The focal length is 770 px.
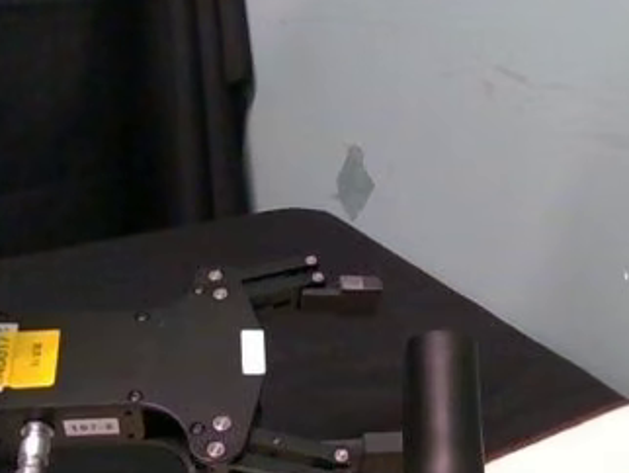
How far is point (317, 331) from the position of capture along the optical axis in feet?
1.895

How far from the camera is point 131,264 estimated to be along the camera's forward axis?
0.702 meters

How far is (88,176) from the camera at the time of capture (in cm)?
92.0

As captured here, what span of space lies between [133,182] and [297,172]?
0.689ft

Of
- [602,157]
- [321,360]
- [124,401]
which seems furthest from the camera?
[321,360]

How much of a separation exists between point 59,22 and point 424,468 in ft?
2.623

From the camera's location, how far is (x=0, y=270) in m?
0.698

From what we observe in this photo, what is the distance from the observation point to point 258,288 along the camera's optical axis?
31.7 cm

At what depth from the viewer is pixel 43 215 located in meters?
0.900

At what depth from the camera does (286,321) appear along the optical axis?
0.593 m

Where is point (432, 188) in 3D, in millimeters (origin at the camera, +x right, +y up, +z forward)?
(101, 41, 650)

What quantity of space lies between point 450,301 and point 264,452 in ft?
1.234

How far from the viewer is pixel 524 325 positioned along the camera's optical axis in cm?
57.5

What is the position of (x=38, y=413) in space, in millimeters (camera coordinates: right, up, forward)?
(-92, -60, 269)

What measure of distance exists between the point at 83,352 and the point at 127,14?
0.690 metres

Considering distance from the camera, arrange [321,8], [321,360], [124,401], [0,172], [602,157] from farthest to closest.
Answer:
[0,172], [321,8], [321,360], [602,157], [124,401]

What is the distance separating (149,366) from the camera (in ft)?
0.922

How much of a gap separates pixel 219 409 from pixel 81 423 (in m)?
0.047

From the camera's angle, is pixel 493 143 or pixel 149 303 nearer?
pixel 493 143

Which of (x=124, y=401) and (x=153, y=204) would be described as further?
(x=153, y=204)

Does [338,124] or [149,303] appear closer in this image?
[149,303]

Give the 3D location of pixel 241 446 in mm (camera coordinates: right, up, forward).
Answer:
(-24, -71, 261)

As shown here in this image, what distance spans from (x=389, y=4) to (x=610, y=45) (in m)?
0.244
